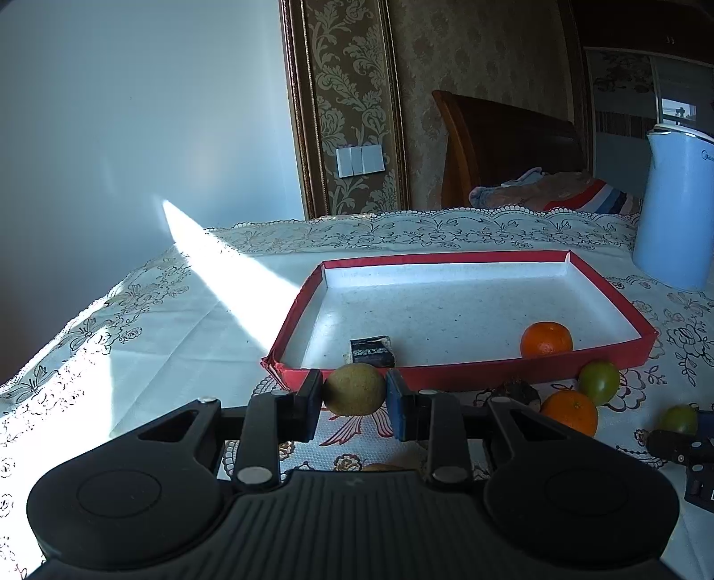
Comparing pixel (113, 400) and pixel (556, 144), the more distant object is pixel (556, 144).
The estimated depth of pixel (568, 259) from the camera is 0.350 m.
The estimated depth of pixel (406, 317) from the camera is 0.326 m.
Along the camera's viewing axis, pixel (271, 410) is 0.092 m out.
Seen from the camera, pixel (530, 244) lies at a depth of 0.465 m.
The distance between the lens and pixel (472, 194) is 1.146 m.
